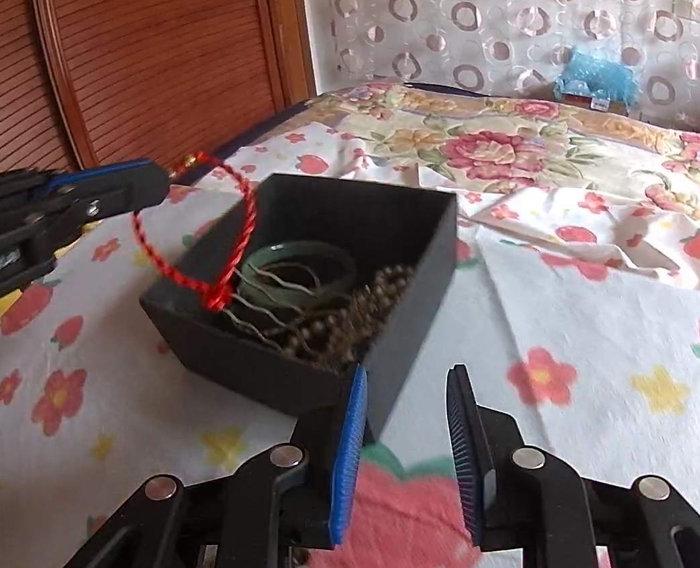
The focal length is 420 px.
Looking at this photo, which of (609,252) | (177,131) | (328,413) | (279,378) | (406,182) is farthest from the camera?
(177,131)

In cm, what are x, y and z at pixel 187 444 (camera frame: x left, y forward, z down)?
(8.6, 19.2, 8.2)

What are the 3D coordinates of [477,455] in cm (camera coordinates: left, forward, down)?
(-2.5, 7.7, 3.5)

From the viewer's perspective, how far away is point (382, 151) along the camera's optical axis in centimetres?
102.8

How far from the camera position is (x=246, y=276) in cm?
24.0

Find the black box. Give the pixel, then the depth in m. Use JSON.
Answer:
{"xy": [409, 294], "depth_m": 0.170}

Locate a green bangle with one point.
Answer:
[301,270]

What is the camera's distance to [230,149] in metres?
1.031

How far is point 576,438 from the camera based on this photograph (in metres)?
0.158

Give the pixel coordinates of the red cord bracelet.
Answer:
(193, 240)

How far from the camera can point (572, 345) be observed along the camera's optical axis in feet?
0.640

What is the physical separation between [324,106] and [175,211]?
3.126ft

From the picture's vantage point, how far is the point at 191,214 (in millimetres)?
369

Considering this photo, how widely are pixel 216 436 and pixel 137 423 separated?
0.055m

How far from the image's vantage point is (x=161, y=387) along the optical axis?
0.730 feet

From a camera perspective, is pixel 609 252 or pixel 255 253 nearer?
pixel 255 253

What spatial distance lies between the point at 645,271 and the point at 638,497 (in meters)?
0.552

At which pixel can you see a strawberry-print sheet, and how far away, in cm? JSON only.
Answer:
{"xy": [645, 361], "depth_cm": 17.6}

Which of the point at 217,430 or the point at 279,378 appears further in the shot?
the point at 217,430

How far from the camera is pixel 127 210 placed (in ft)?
0.493

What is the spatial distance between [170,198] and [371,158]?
678 mm
